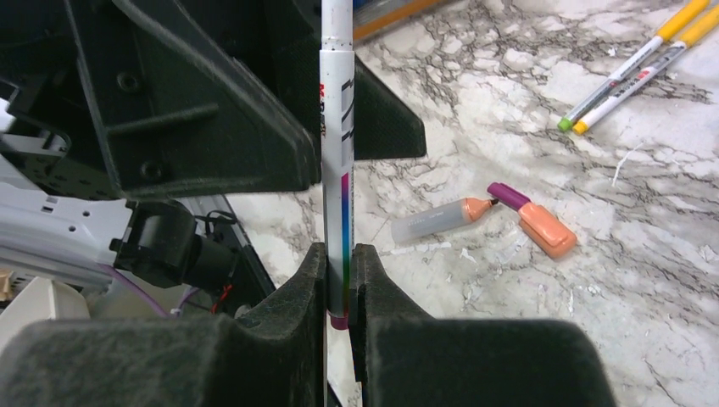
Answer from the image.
If this photo were mirrored horizontally, which would appear on the left, the orange-pink cap seen at 543,230 or the pen seen at 337,170?
=> the orange-pink cap
Which side of the orange-pink cap seen at 543,230 needs a block so the pen seen at 337,170 can't slide sideways into it, right or left, from the camera's view?
=> left
In a depth map coloured red for near and blue for far, would the pale barrel seen at 436,219 be bluer than the pen seen at 337,170?
=> yes
